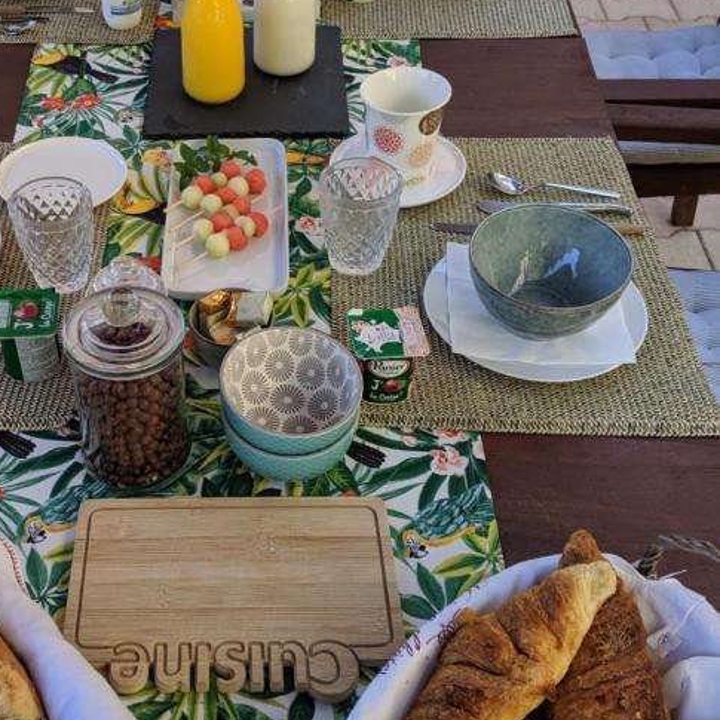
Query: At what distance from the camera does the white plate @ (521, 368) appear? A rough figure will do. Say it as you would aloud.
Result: One hundred twenty-five centimetres.
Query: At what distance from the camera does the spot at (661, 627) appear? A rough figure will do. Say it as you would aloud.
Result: One hundred centimetres.
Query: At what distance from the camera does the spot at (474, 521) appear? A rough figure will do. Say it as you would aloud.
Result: One hundred sixteen centimetres.
